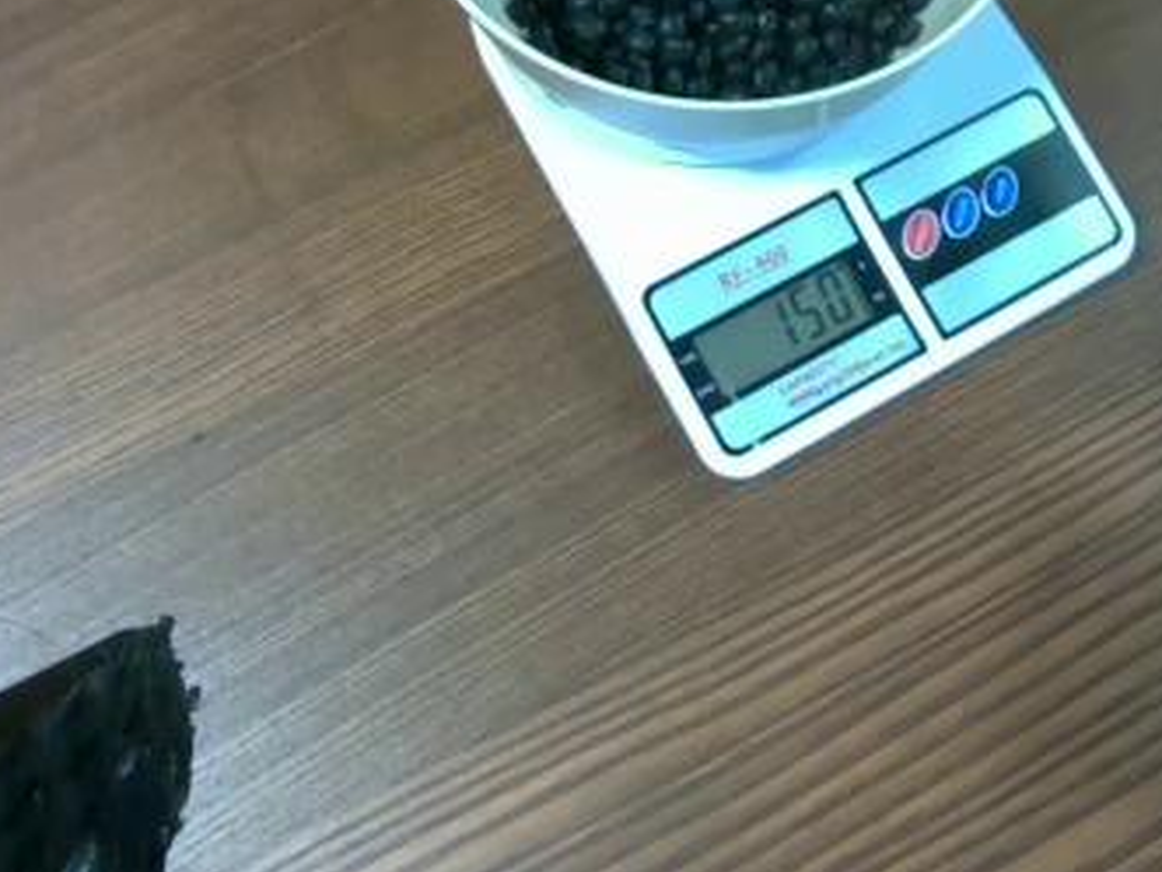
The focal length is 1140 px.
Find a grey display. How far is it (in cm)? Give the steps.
Position in the image: (813, 313)
Edge pixels: (710, 369), (860, 286)
Apparent size = sqrt((860 - 710)^2 + (369 - 286)^2) = 171 px
Real size: about 5.1 cm
Depth = focal length * real size / apparent size = 1140 * 5.1 / 171 = 34.0 cm
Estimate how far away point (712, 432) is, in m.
0.325
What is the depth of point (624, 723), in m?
0.317
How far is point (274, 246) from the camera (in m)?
0.350
